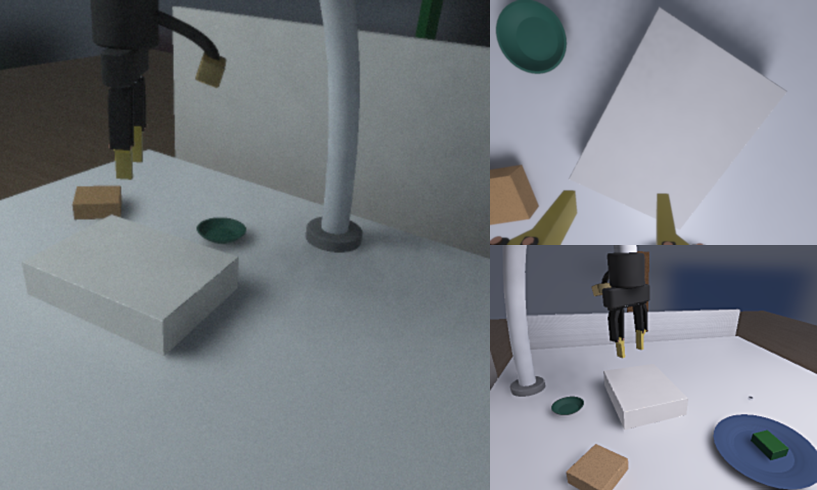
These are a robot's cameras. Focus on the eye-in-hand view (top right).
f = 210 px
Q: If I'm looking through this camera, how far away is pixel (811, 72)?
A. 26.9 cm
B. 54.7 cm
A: A
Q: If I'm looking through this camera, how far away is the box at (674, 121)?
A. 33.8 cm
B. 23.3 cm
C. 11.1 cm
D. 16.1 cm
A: B
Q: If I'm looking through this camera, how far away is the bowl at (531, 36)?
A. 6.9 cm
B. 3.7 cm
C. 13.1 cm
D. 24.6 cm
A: D
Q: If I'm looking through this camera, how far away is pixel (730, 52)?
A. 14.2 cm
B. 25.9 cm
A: B
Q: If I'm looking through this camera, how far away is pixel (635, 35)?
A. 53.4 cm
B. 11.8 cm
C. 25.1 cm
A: C
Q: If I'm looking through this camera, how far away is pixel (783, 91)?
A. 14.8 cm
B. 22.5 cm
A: B
